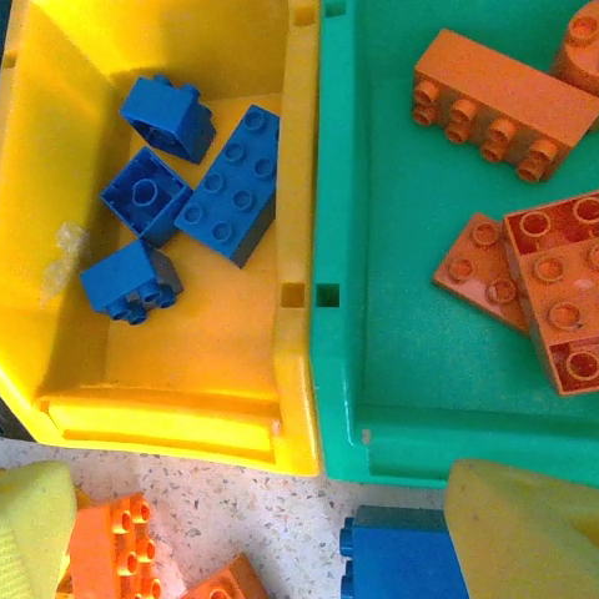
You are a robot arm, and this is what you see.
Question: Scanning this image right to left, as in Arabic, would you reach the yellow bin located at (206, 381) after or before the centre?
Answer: After.

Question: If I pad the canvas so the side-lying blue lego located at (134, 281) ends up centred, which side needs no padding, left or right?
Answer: Right.

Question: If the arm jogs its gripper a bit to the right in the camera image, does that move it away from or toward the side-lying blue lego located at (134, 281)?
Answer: Away from.

